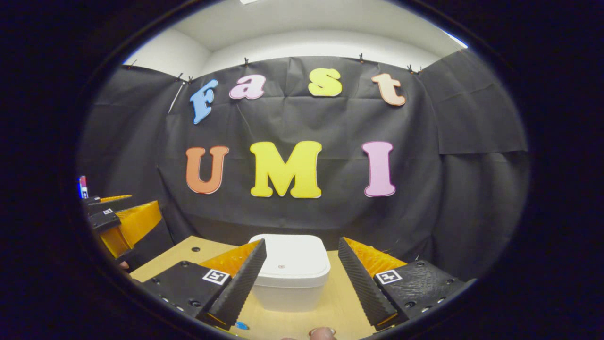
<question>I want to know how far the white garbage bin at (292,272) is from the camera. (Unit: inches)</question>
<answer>Approximately 9.7 in.</answer>
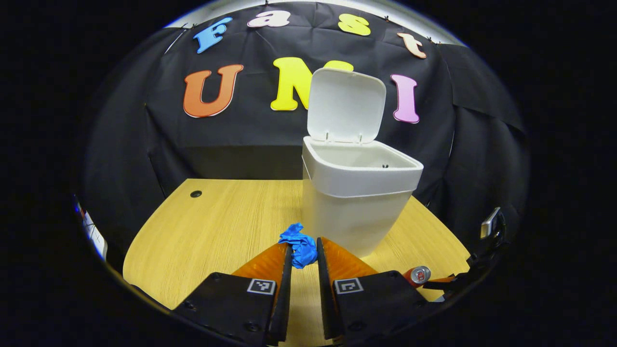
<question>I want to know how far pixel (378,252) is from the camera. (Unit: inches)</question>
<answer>Approximately 13.6 in.</answer>
